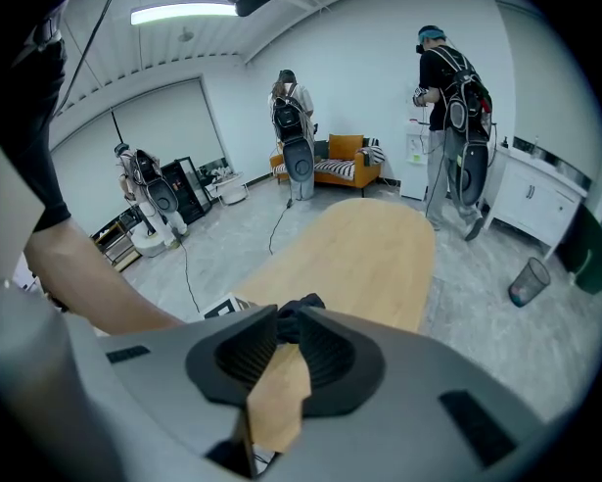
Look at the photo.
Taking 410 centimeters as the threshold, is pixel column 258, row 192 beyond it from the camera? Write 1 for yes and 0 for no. 0
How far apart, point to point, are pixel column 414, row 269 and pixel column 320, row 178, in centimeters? Approximately 169.0 centimeters.
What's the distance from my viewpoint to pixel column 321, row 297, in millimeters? I'd say 385 millimeters.
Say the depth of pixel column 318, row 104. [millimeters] Approximately 1668 millimeters.
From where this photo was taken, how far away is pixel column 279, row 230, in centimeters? Close to 140.8 centimeters.
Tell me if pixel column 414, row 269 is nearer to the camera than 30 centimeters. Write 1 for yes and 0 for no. 0
